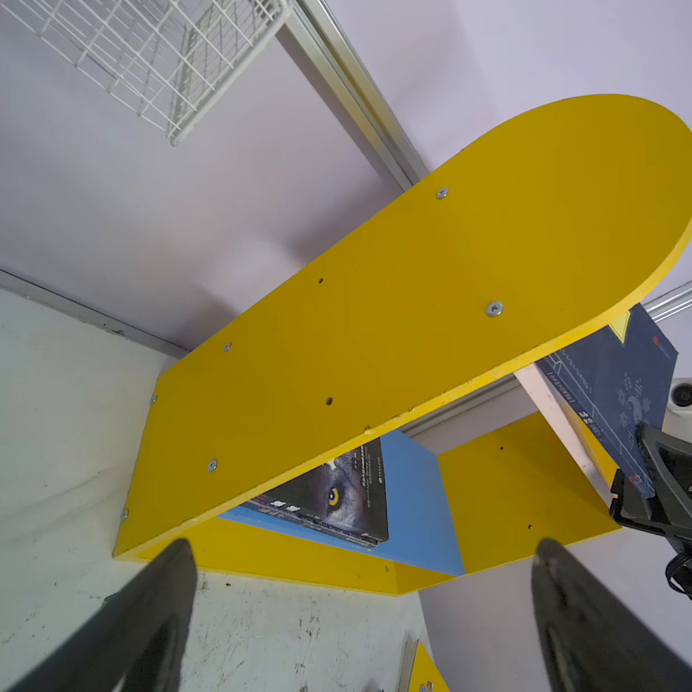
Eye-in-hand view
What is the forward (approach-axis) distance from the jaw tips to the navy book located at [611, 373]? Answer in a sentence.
Projected onto the approach axis, the distance from the fingertips to the navy book located at [611, 373] comes to 7.7 inches.
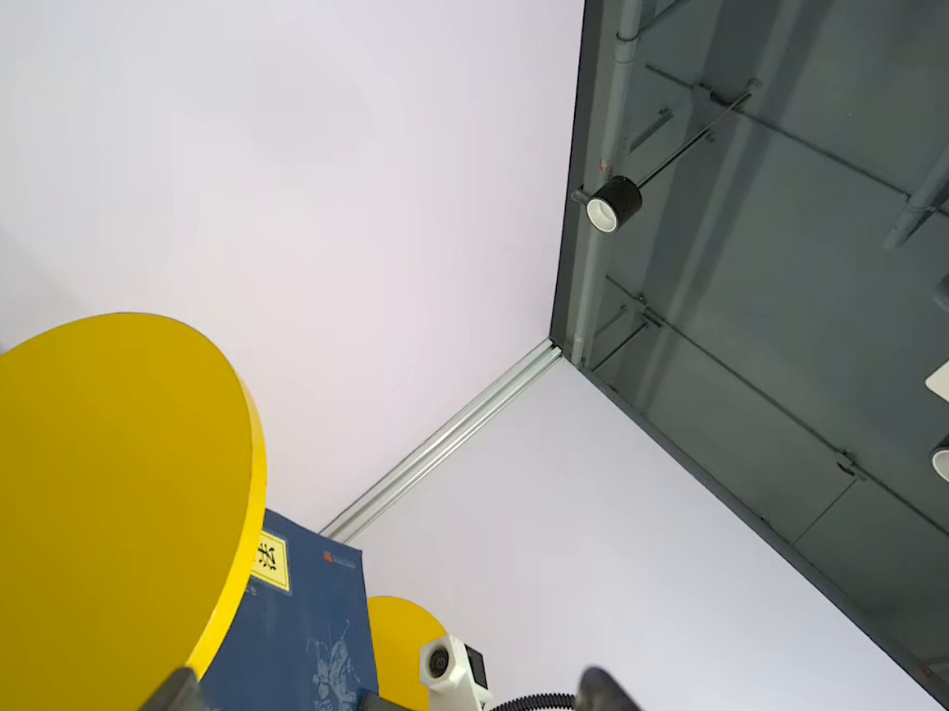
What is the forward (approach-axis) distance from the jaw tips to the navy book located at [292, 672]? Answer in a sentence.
Projected onto the approach axis, the distance from the fingertips to the navy book located at [292, 672] comes to 5.6 inches.
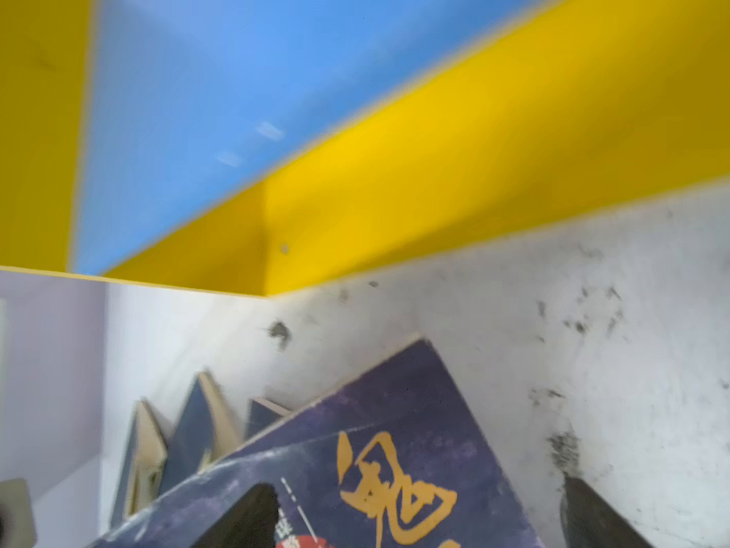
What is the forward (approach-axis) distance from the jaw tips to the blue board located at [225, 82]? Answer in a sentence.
Projected onto the approach axis, the distance from the fingertips to the blue board located at [225, 82] comes to 2.8 inches.
